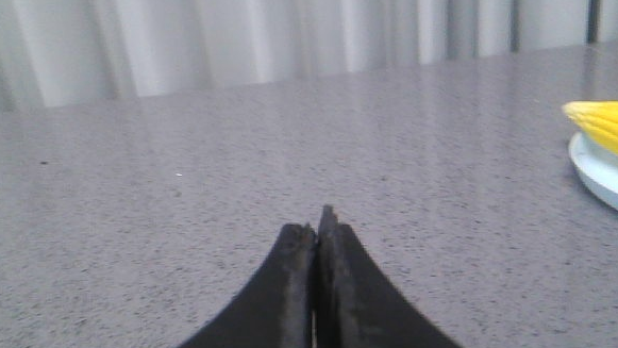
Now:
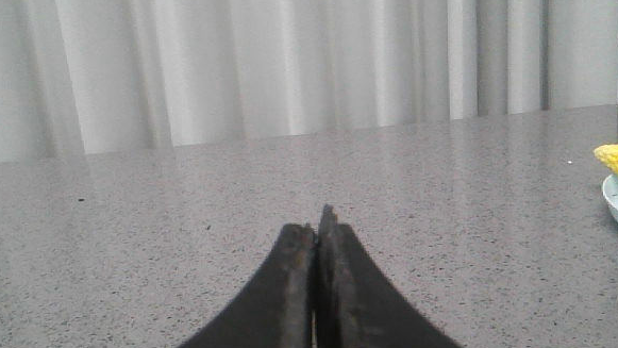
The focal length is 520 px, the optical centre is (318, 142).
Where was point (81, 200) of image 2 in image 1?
[43, 163]
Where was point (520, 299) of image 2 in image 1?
[490, 270]
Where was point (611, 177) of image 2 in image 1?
[579, 134]
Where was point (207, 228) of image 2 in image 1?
[177, 195]
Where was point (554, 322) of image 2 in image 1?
[522, 295]
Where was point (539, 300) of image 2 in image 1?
[508, 271]
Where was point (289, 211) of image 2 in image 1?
[261, 174]
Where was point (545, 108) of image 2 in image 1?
[514, 48]
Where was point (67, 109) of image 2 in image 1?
[19, 59]
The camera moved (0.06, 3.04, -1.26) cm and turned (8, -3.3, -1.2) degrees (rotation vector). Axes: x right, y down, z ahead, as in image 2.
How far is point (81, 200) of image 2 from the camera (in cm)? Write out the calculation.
In image 1: (43, 163)
Lens distortion: small
Without the rotation = (43, 163) rotated by (-8, 3.3, 1.2) degrees = (75, 230)
Disparity in y = 230 - 200 = 30 px
Pixels from centre = 230 - 142 = 88 px
Depth = (focal length · move down - pixels from centre · move ahead) / disparity = (520 · 3.04 - 88 · (-1.26)) / 30 = (1580.8 - (-110.88)) / 30 = 1691.68 / 30 = 56.4 cm
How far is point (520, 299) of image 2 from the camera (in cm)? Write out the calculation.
In image 1: (490, 270)
Lens distortion: small
Without the rotation = (490, 270) rotated by (-8, 3.3, 1.2) degrees = (529, 358)
Disparity in y = 358 - 299 = 59 px
Pixels from centre = 358 - 142 = 216 px
Depth = (focal length · move down - pixels from centre · move ahead) / disparity = (520 · 3.04 - 216 · (-1.26)) / 59 = (1580.8 - (-272.16)) / 59 = 1852.96 / 59 = 31.4 cm
